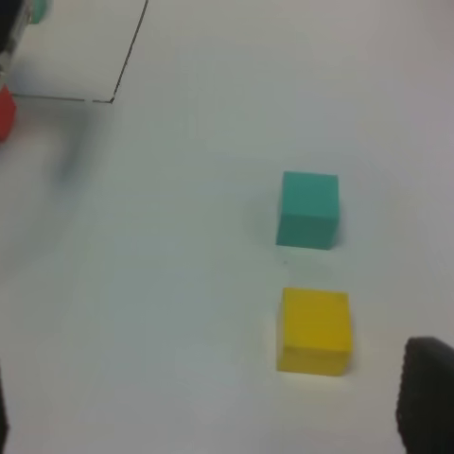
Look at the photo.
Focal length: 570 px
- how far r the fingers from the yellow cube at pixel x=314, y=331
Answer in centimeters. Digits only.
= 24
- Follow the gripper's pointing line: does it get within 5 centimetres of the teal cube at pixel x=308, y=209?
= nope
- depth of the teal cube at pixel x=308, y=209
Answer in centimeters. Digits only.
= 40
